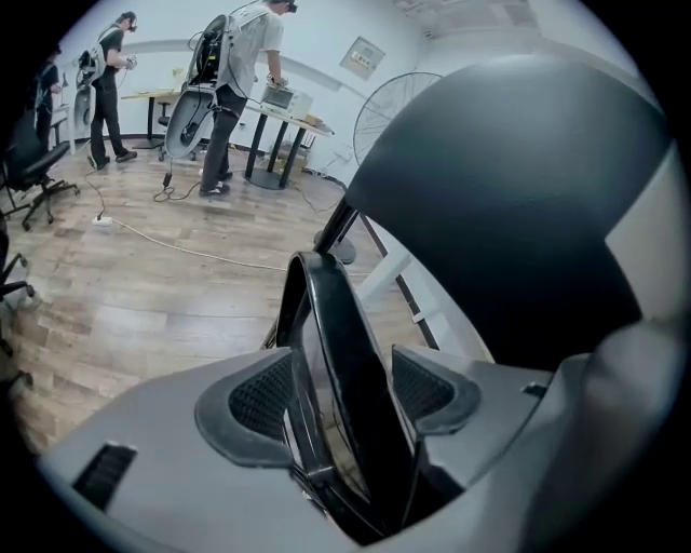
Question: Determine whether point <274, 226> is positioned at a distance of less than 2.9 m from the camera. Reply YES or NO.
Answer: YES

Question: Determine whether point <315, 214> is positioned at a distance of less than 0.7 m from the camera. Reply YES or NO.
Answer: NO

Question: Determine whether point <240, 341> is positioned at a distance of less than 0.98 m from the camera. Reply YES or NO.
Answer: YES

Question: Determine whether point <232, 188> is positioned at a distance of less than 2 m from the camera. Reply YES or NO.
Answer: YES

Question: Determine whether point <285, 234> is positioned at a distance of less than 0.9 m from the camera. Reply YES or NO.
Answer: NO

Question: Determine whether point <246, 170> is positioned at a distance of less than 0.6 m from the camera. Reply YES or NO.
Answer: NO

